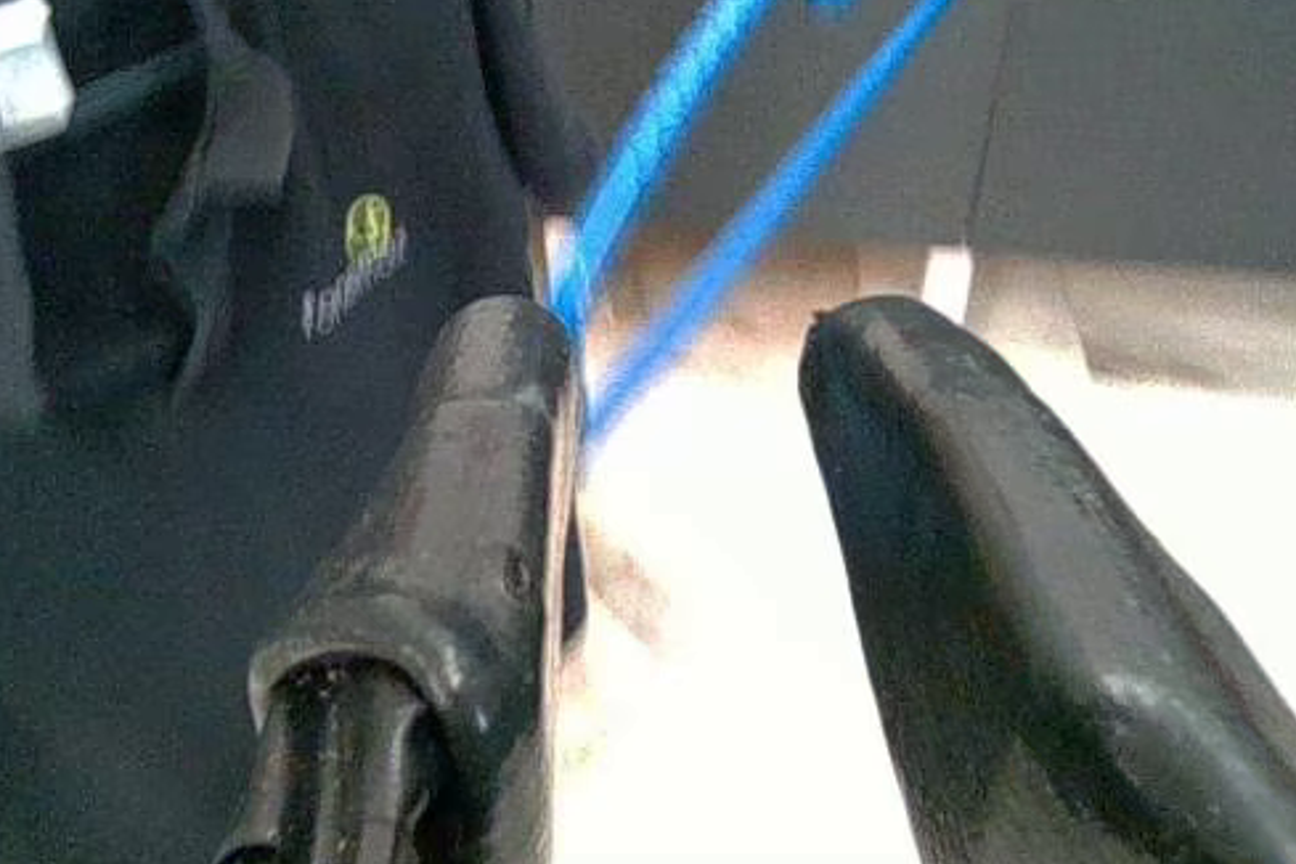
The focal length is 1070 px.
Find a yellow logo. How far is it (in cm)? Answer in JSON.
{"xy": [372, 216], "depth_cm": 44.2}
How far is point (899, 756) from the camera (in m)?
0.079
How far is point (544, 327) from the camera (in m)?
0.093
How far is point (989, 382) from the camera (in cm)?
7.9
